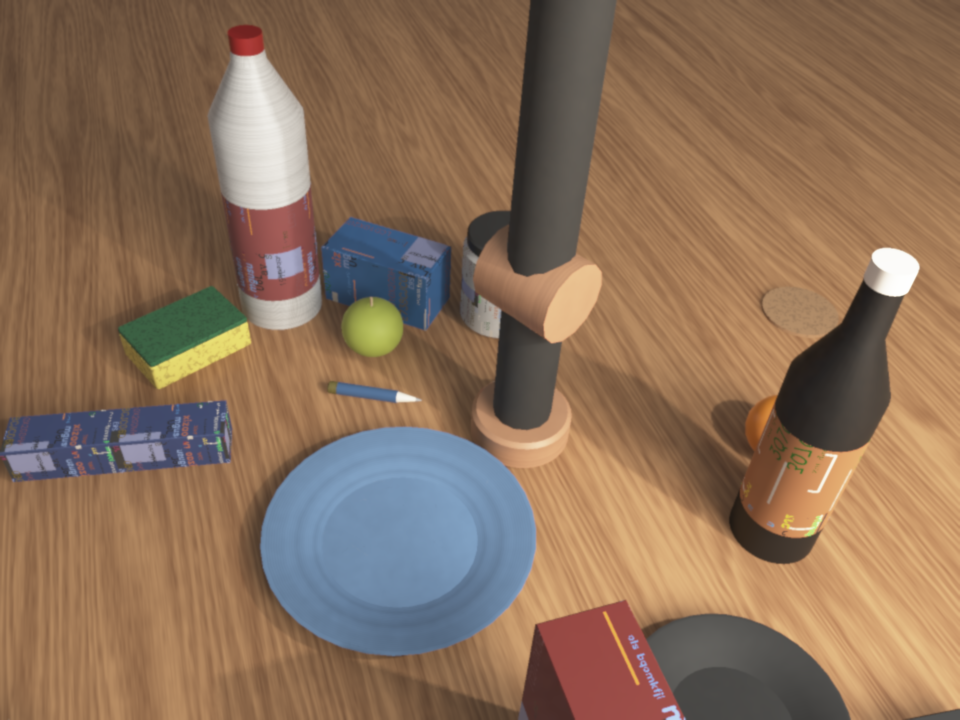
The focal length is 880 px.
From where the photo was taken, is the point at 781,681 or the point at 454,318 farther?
the point at 454,318

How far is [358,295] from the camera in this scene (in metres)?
0.975

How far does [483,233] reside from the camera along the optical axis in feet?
2.984

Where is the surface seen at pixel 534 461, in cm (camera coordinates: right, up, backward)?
(5.1, -9.5, -82.6)

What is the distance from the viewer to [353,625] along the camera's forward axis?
69.5 centimetres

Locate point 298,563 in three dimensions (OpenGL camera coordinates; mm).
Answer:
(-151, -169, -735)

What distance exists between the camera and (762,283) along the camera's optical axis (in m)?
1.060

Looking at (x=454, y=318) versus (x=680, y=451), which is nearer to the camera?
(x=680, y=451)

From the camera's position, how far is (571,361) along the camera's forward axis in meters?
0.945

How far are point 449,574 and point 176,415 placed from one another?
0.953 ft

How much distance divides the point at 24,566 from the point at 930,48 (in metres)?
1.631

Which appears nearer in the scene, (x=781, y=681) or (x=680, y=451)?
(x=781, y=681)

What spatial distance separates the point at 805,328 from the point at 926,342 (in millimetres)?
137

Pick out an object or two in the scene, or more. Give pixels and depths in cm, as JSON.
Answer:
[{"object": "box", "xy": [117, 440], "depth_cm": 78.3}, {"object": "sponge", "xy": [184, 336], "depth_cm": 88.9}]

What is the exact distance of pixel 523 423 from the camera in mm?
817

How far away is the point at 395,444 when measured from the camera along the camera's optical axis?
83.0 cm

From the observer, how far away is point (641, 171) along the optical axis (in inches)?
48.50

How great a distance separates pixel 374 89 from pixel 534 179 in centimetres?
80.6
